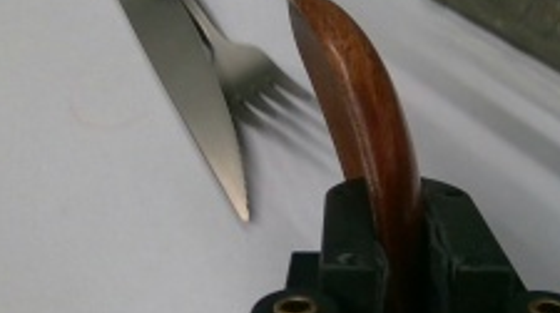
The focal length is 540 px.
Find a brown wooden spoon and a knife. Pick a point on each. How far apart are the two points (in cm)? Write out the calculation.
Brown wooden spoon: at (339, 58), depth ≈ 8.8 cm
Knife: at (160, 21), depth ≈ 20.2 cm
Gap across the image ≈ 7.8 cm
Depth gap = 20.2 - 8.8 = 11.4 cm
Straight-line distance = √(gap across the image² + depth gap²) = √(7.8² + 11.4²) = 13.8 cm
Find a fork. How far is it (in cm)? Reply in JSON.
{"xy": [247, 73], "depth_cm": 18.6}
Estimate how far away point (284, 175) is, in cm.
16.9
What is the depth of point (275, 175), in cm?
17.0
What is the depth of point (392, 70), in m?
0.182
